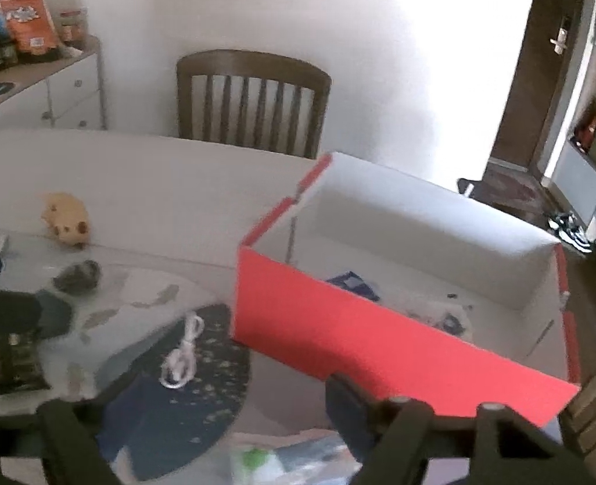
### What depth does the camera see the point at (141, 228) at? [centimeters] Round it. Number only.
50

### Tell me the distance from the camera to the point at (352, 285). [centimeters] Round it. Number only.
45

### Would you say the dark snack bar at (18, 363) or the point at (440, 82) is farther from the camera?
point at (440, 82)

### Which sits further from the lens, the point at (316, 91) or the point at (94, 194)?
point at (316, 91)

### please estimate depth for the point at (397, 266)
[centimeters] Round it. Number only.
51

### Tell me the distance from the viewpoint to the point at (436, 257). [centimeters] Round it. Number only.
49

